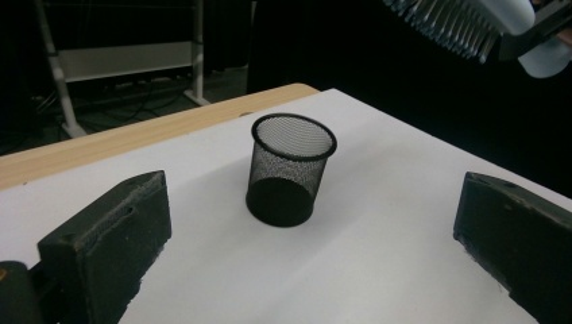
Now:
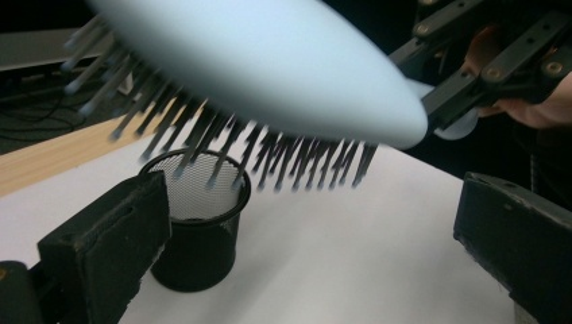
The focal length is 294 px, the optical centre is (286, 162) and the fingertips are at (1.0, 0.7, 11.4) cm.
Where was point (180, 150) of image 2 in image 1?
[277, 115]
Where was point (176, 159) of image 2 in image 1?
[272, 121]
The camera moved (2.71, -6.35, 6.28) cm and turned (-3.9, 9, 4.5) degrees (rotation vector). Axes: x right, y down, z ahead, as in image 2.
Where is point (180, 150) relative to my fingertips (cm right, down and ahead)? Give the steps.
Same point in image 1: (277, 115)
Lens distortion: small
Corrected for the turn = (277, 115) rotated by (3.9, -9, -4.5) degrees = (225, 96)
Disparity in y = 96 − 150 = -54 px
Pixels from centre = 96 − 162 = -66 px
Depth = (focal length × move down − pixels from centre × move ahead) / disparity = (294 × (-6.35) − (-66) × 6.28) / (-54) = (-1866.9 − (-414.48)) / (-54) = -1452.42 / (-54) = 26.9 cm
Right of the camera = (x − centre x) × depth / focal length = (180 − 286) × 26.9 / 294 = -9.7 cm
Down from the camera = (y − centre y) × depth / focal length = (150 − 162) × 26.9 / 294 = -1.1 cm
Offset = (right, down, depth) − fingertips = (-9.7, -1.1, 26.9) − (1.0, 0.7, 11.4) = (-10.7, -1.8, 15.5) cm
Is that point where the fingertips would close? no
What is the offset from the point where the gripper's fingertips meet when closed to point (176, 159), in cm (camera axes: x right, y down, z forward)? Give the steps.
Same point in image 1: (272, 121)
Lens distortion: small
Corrected for the turn = (272, 121) rotated by (3.9, -9, -4.5) degrees = (220, 102)
Disparity in y = 102 − 159 = -57 px
Pixels from centre = 102 − 162 = -60 px
Depth = (focal length × move down − pixels from centre × move ahead) / disparity = (294 × (-6.35) − (-60) × 6.28) / (-57) = (-1866.9 − (-376.8)) / (-57) = -1490.1 / (-57) = 26.1 cm
Right of the camera = (x − centre x) × depth / focal length = (176 − 286) × 26.1 / 294 = -9.8 cm
Down from the camera = (y − centre y) × depth / focal length = (159 − 162) × 26.1 / 294 = -0.3 cm
Offset = (right, down, depth) − fingertips = (-9.8, -0.3, 26.1) − (1.0, 0.7, 11.4) = (-10.8, -1.0, 14.7) cm
Is that point where the fingertips would close? no
